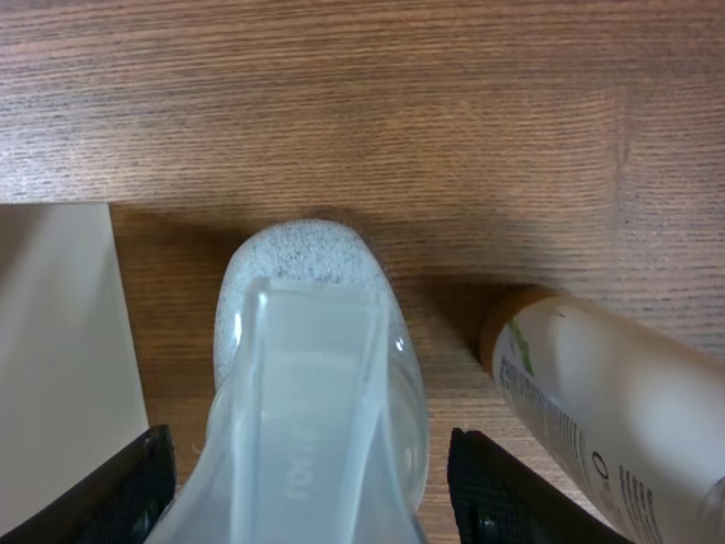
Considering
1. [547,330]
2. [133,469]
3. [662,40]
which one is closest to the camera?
[133,469]

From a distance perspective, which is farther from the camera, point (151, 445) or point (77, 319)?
point (77, 319)

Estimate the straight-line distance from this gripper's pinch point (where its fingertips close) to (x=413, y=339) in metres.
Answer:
0.122

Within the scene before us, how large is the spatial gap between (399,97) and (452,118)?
23mm

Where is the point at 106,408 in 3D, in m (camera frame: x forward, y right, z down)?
(0.181, -0.099, 0.053)

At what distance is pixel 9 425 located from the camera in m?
0.130

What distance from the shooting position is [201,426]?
219 mm

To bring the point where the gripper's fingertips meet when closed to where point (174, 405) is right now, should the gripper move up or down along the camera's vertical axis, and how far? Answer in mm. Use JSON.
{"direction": "down", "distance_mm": 27}

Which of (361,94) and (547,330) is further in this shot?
(361,94)

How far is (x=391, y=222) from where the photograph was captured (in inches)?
8.10

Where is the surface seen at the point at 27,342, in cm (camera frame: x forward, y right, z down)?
(14.2, -10.3, 2.2)

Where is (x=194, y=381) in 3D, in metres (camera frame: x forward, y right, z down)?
(0.216, -0.076, 0.049)

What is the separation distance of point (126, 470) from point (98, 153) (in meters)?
0.172

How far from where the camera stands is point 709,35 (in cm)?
19.6

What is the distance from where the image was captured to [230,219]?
0.672 ft

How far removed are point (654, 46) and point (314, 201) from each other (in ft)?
0.475

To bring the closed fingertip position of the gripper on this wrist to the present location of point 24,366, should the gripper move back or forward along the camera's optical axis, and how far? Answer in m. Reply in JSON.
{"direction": "forward", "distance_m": 0.045}

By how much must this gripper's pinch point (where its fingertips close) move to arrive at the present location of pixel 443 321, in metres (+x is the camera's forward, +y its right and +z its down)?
(0.118, 0.042, -0.014)

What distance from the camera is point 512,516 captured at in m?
0.070

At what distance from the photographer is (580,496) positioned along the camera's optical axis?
0.224m

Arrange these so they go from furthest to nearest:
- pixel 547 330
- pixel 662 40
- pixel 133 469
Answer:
pixel 662 40
pixel 547 330
pixel 133 469

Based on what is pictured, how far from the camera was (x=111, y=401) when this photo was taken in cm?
18.6

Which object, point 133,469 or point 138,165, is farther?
point 138,165

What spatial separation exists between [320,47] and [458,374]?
14.7 centimetres

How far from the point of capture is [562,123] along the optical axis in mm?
200

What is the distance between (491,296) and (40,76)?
8.35 inches

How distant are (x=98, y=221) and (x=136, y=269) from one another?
26 millimetres
